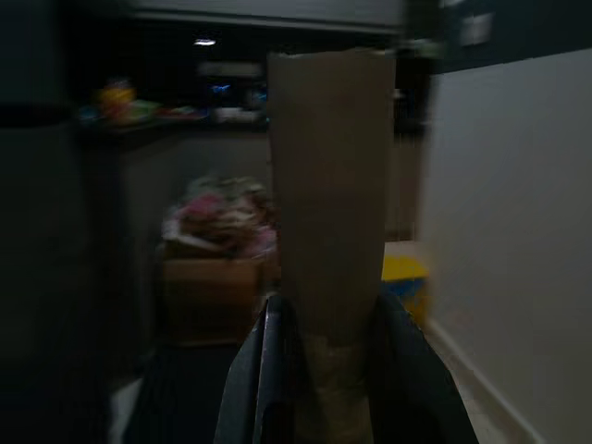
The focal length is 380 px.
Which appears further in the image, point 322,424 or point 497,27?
point 497,27

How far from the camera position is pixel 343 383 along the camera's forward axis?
0.295 feet

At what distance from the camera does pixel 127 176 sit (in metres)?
0.94

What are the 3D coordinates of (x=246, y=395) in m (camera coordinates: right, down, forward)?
(-0.009, 0.032, 0.068)

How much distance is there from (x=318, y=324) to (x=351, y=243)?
2.1cm

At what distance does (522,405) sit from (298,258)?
0.99m

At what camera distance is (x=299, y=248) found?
0.268 feet

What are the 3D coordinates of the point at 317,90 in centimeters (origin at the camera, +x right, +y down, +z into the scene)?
(0.4, -2.5, 7.1)

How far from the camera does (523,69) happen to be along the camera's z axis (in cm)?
85.6

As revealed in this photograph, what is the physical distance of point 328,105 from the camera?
7.2 cm

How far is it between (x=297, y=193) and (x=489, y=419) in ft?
3.52

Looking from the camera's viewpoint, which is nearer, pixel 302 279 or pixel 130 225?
pixel 302 279

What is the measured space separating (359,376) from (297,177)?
0.05 m

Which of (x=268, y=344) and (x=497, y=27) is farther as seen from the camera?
(x=497, y=27)

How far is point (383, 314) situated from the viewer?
0.277 ft

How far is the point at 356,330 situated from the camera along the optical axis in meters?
0.09

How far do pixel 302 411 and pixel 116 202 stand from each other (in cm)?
96.5

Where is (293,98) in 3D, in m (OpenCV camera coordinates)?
(0.000, -0.024, 0.073)

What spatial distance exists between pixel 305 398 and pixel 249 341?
24 mm

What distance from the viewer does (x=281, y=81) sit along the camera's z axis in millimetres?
75

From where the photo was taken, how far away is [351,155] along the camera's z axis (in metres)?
0.07
